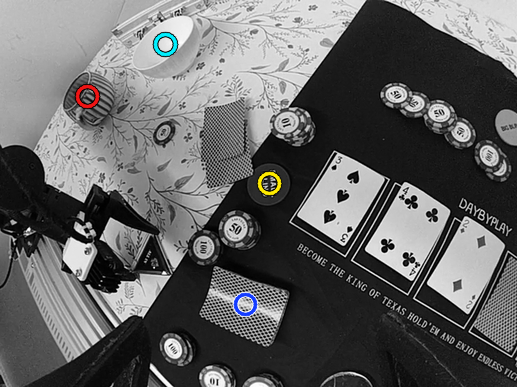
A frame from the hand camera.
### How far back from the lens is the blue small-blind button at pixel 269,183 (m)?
About 0.307 meters

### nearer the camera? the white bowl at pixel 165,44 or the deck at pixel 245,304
The deck

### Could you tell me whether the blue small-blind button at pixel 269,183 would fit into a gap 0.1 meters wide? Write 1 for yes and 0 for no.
1

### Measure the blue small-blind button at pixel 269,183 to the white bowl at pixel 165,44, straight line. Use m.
About 0.319 meters

